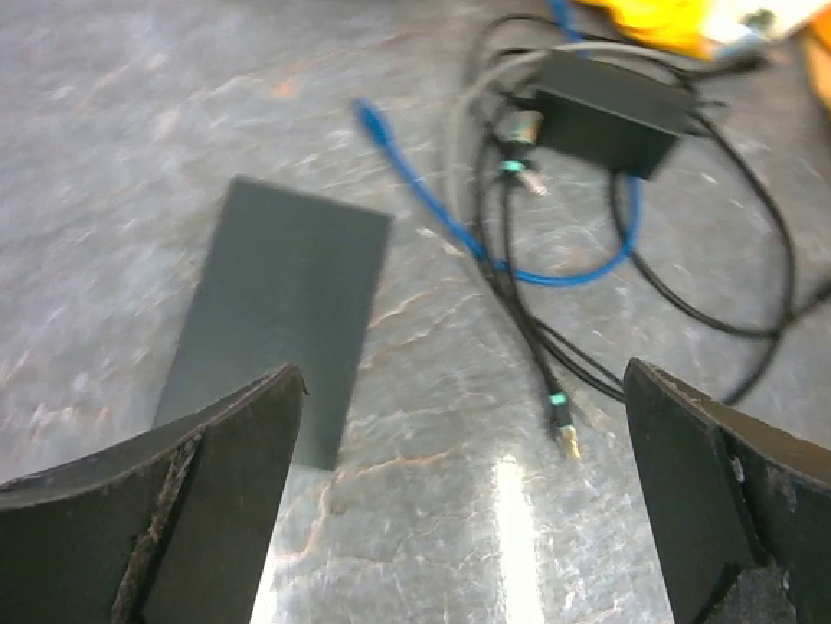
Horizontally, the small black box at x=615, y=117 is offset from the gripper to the right.
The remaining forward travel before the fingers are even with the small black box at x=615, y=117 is 0.247 meters.
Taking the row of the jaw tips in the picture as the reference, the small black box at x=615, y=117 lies above it.
